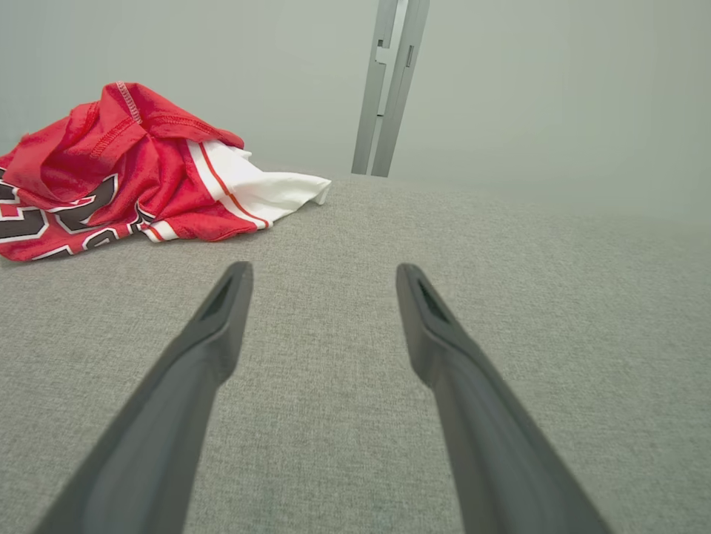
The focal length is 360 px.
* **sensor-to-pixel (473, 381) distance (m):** 0.073
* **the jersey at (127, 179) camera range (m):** 0.269
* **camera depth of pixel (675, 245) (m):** 0.427
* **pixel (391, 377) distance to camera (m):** 0.215
